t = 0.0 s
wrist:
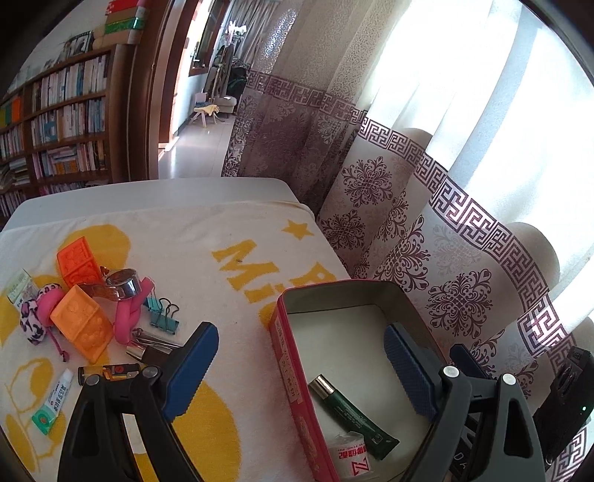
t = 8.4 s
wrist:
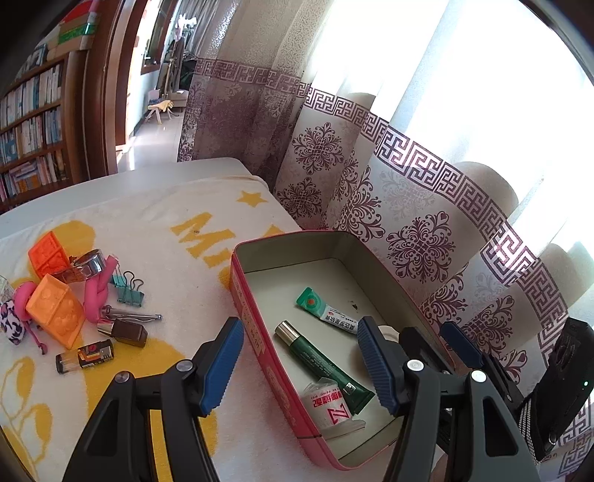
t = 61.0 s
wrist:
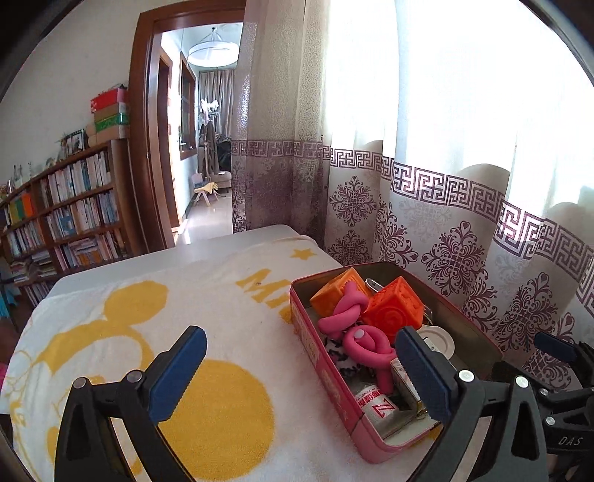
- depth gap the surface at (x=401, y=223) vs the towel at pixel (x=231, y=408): 14.0 centimetres
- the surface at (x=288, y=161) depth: 59.9 centimetres
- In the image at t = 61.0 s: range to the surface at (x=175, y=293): 37.3 centimetres
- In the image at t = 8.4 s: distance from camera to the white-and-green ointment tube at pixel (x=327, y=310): 27.2 centimetres
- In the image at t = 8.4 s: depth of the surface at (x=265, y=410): 17.8 centimetres
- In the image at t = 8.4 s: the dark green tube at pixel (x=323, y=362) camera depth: 21.4 centimetres
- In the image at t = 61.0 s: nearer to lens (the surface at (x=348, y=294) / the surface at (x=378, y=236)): the surface at (x=348, y=294)
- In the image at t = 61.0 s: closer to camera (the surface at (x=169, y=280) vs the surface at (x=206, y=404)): the surface at (x=206, y=404)
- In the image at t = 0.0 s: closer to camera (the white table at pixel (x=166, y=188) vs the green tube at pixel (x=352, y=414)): the green tube
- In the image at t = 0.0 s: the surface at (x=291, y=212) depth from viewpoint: 45.2 centimetres
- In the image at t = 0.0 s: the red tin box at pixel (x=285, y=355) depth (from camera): 20.5 centimetres
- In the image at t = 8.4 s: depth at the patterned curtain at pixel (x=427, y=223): 31.4 centimetres
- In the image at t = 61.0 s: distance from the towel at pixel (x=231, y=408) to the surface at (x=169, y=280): 31.4 centimetres
